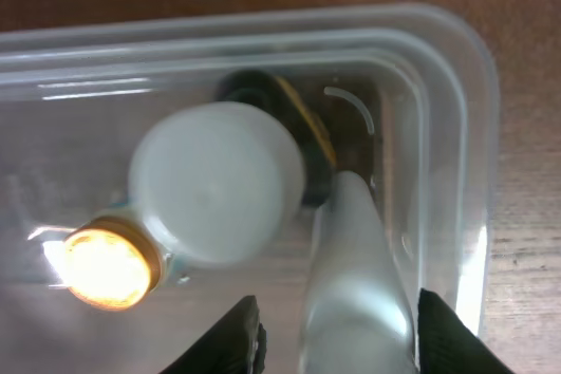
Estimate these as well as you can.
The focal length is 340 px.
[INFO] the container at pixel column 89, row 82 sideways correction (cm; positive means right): -12.1
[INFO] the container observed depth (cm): 17.3
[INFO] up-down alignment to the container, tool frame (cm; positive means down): -4.8
